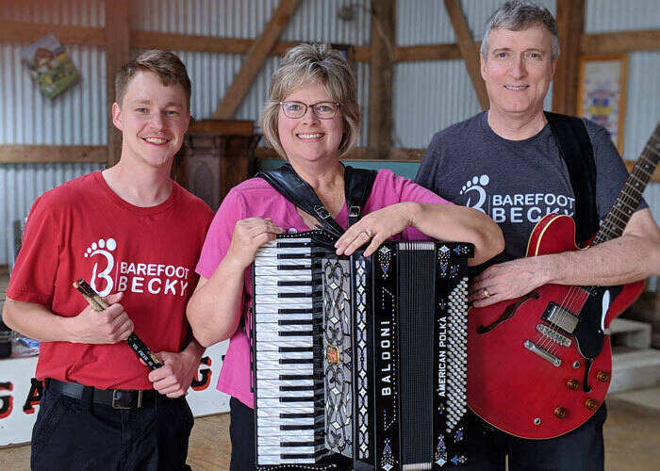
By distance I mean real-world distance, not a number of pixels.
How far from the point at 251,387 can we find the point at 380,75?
1023 centimetres

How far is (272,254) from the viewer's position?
1965mm

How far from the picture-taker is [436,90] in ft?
36.6

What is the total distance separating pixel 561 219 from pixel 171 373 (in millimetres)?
1246

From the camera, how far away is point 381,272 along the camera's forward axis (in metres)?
1.97

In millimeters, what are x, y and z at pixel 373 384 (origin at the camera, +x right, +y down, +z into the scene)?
(114, 389, 1989)

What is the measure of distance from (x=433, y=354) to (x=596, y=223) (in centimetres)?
77

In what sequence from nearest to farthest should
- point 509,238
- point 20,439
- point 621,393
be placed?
point 509,238 < point 20,439 < point 621,393

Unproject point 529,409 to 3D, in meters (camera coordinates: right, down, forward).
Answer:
(0.61, 0.53, 2.35)

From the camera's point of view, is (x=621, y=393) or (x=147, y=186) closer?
(x=147, y=186)

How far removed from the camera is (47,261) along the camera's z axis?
215cm

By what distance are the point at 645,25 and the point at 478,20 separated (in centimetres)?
288

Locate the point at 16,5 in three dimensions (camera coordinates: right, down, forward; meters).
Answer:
(-3.80, -2.80, 9.28)

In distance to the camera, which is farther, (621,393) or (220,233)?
(621,393)

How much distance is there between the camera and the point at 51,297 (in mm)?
2197

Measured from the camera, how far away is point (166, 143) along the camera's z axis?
7.36 feet

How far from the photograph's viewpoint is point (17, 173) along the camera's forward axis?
950 centimetres

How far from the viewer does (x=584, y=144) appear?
2391mm

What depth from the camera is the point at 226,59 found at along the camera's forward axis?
11.0 m

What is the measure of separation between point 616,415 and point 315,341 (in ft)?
13.9

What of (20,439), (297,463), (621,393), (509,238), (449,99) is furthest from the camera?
(449,99)

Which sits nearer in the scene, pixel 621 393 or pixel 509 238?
pixel 509 238

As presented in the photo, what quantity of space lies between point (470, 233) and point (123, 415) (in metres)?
1.11
